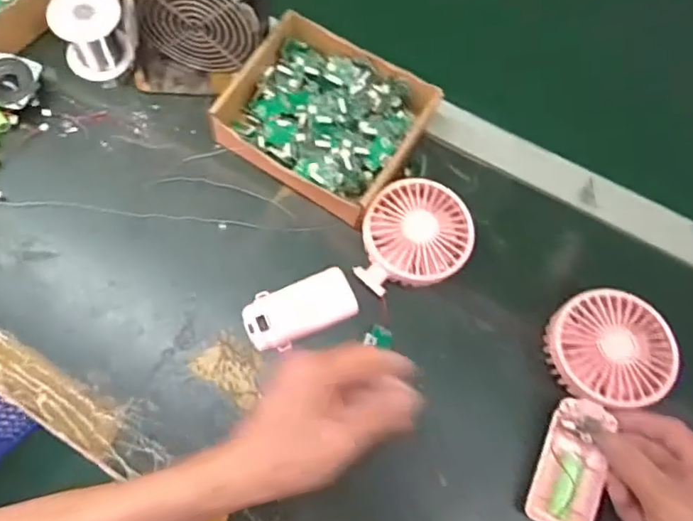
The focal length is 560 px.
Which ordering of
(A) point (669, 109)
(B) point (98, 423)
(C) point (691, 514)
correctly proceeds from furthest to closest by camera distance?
1. (A) point (669, 109)
2. (B) point (98, 423)
3. (C) point (691, 514)

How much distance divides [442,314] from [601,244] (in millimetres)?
155

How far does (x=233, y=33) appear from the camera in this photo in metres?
0.48

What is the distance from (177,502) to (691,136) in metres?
0.62

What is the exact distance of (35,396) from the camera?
1.420 ft

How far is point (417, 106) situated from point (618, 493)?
339 millimetres

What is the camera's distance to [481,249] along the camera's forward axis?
0.52m

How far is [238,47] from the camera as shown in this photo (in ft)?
1.64

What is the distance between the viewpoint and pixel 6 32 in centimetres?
49.8

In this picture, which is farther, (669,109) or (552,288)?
(669,109)

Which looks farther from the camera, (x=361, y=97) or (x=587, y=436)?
(x=361, y=97)

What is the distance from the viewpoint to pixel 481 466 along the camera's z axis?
1.505 ft

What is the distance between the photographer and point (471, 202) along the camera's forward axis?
0.53m

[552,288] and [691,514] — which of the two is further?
[552,288]

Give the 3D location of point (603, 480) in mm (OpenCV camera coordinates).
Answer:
(186, 160, 449)

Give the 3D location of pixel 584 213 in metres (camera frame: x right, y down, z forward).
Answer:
(0.210, -0.044, 0.532)

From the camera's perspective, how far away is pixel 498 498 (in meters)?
0.45

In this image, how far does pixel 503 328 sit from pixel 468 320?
0.100ft

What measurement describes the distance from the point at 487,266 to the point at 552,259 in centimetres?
5.8

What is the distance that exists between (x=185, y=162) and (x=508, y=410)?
1.165 feet

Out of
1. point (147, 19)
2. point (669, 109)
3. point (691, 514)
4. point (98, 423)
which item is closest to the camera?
point (691, 514)

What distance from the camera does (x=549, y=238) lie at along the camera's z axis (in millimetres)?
530

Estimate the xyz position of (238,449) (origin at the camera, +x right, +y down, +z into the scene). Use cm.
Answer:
(-6.6, 11.4, 34.0)
